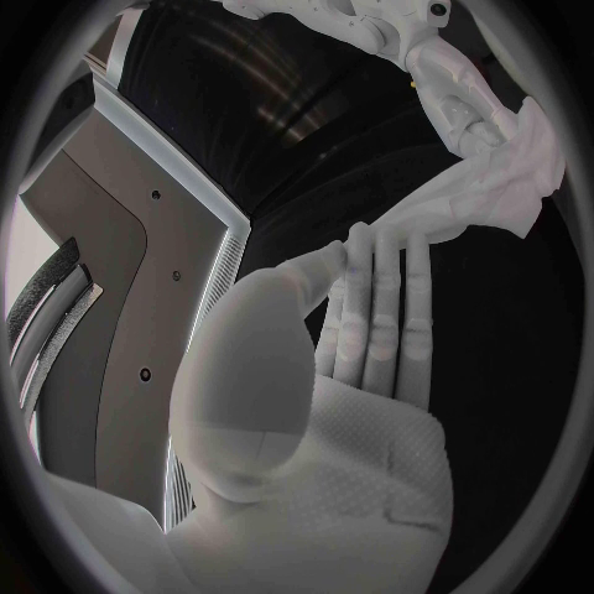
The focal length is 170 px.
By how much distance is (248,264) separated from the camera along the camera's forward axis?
132.2cm

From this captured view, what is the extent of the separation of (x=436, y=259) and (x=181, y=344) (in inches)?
57.41

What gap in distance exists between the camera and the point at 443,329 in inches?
15.50

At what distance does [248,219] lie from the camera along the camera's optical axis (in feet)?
5.06

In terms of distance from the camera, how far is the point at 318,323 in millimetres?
709

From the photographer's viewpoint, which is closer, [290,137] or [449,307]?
[449,307]

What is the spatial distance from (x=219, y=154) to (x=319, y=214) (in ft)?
3.00

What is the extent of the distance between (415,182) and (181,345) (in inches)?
62.22

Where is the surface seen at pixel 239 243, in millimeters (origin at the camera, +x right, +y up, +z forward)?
(-544, 403, 1442)

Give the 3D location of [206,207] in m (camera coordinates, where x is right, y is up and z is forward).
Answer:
(-0.773, 0.606, 1.192)

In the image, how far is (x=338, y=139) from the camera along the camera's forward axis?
0.90 m

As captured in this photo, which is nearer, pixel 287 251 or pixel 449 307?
pixel 449 307

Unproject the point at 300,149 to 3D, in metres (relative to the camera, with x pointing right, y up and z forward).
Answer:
(0.007, 0.838, 1.001)

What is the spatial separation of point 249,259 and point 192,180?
742 millimetres

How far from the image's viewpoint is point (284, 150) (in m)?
1.02

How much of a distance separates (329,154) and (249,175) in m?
0.66

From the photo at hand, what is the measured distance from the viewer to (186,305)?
1048 mm

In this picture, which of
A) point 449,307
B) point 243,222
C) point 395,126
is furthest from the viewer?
point 243,222

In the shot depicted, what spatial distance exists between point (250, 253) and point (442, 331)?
1.34 metres

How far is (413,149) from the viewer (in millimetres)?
635

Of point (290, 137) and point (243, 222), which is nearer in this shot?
point (290, 137)

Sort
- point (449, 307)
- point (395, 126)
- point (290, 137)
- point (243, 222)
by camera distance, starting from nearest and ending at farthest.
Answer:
point (449, 307)
point (395, 126)
point (290, 137)
point (243, 222)

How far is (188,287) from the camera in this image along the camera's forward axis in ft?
3.51
